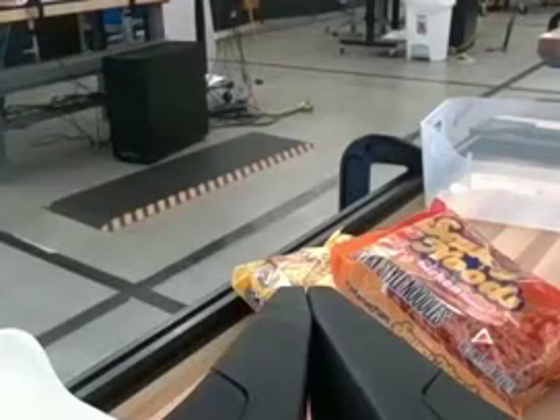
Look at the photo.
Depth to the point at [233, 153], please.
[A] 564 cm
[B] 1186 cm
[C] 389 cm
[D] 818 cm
C
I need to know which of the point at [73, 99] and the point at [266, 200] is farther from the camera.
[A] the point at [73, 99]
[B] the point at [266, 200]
A
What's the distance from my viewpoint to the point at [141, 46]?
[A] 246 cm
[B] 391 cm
B
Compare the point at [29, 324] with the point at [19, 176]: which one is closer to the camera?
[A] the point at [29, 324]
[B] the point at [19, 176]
A
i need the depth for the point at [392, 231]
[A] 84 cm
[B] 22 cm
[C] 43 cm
C
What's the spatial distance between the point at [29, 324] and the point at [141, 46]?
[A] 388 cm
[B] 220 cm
B
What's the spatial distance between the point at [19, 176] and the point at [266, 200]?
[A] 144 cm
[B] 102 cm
A
